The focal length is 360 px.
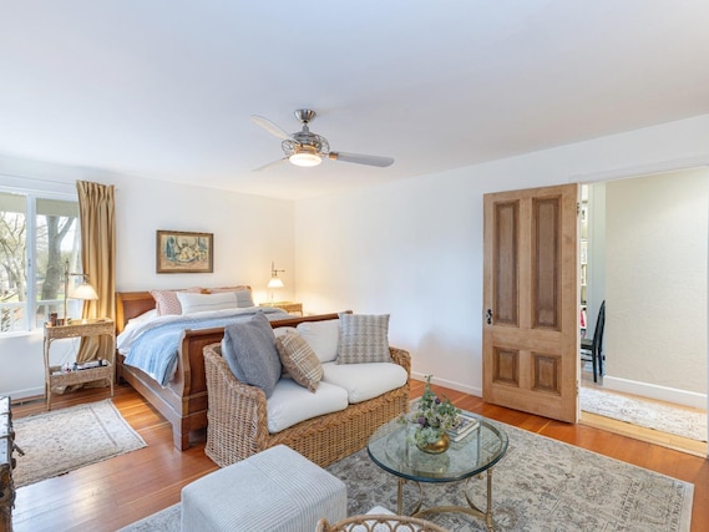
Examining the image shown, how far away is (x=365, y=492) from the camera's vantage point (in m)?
2.28

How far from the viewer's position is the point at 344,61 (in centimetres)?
200

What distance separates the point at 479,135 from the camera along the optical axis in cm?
311

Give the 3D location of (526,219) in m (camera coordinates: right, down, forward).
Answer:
(1.69, -0.45, 3.50)

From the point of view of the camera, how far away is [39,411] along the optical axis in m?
3.59

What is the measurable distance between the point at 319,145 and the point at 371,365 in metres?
1.88

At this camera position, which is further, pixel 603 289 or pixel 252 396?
pixel 603 289

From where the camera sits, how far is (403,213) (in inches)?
188

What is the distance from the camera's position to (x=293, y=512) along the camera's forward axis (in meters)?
1.44

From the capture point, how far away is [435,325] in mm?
4417

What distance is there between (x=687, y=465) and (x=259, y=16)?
156 inches

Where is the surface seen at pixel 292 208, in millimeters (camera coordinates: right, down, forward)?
(-1094, -1012, 6387)

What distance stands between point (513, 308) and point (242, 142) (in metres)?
3.08

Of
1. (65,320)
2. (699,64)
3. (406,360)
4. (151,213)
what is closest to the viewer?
(699,64)

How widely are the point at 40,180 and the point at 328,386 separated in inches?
159

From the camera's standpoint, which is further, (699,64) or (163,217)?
(163,217)

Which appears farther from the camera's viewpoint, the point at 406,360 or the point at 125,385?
the point at 125,385

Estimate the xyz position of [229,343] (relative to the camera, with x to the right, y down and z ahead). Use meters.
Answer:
(-0.85, 0.53, 2.49)

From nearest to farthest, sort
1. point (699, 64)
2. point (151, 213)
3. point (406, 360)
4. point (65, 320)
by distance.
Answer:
point (699, 64), point (406, 360), point (65, 320), point (151, 213)

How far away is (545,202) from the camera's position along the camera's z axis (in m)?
3.44

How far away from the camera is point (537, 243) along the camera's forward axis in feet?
11.4

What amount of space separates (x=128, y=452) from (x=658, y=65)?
4400mm

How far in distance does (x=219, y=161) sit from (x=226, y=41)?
231cm
